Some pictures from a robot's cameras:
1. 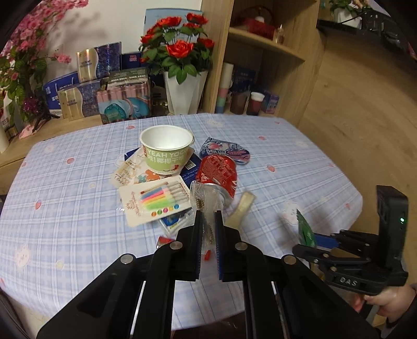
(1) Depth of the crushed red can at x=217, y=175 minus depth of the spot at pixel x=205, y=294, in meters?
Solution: About 0.116 metres
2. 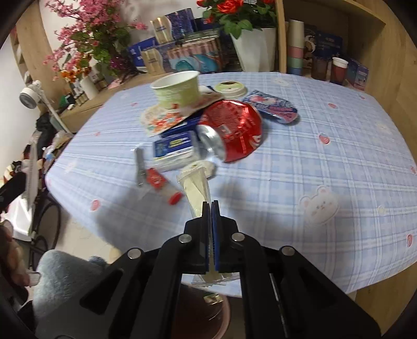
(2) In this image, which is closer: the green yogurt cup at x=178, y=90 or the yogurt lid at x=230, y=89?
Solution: The green yogurt cup
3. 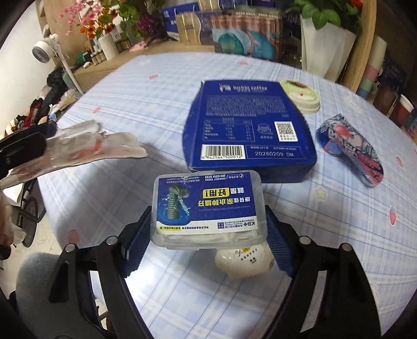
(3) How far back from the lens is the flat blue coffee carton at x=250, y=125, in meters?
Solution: About 0.158 metres
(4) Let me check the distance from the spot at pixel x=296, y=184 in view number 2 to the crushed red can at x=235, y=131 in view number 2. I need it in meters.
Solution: About 0.125 metres
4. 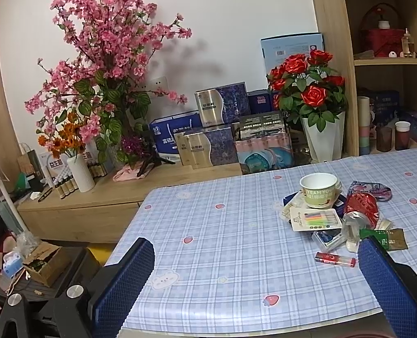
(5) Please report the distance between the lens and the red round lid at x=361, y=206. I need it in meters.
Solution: About 0.505 metres
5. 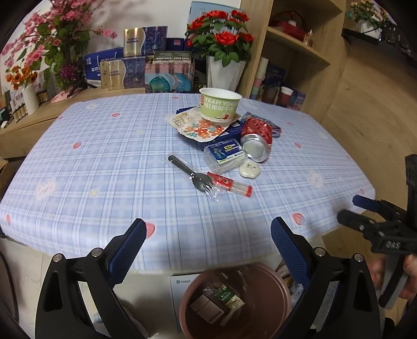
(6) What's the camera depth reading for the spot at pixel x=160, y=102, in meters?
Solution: About 0.497 metres
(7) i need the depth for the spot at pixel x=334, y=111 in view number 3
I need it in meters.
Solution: About 0.223 metres
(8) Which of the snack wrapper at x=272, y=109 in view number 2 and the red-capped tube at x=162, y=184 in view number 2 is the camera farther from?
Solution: The snack wrapper
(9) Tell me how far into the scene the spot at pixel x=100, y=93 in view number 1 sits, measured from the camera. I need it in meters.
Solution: About 0.417 metres
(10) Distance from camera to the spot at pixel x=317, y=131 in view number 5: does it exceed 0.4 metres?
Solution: Yes
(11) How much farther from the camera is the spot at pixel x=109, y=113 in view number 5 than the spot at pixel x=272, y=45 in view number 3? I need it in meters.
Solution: 0.099 metres
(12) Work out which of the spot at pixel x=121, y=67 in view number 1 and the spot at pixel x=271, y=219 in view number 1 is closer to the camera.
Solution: The spot at pixel x=271, y=219 in view number 1
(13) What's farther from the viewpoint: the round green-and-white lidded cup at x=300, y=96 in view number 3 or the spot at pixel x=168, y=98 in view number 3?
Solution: The spot at pixel x=168, y=98 in view number 3
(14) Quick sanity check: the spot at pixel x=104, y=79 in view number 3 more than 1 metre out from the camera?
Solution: No
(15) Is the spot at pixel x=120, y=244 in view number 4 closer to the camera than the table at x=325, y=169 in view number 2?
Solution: No
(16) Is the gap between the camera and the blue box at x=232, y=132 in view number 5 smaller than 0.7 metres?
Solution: Yes
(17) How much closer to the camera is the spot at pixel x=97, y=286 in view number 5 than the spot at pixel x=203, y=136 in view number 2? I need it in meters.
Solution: 0.199 metres
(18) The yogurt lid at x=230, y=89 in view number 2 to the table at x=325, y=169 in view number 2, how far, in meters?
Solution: About 0.296 metres
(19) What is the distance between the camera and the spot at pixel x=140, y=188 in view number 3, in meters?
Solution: About 0.178 metres
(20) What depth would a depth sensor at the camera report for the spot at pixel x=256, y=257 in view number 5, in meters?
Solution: About 0.212 metres
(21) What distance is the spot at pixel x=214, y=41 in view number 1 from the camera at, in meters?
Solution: About 0.455 metres
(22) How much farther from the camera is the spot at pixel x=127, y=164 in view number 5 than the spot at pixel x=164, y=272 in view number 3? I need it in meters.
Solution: 0.155 metres
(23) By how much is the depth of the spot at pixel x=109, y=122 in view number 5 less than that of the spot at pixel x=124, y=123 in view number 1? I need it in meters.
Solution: 0.115 metres
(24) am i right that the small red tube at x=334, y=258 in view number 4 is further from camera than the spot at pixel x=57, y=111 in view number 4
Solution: No
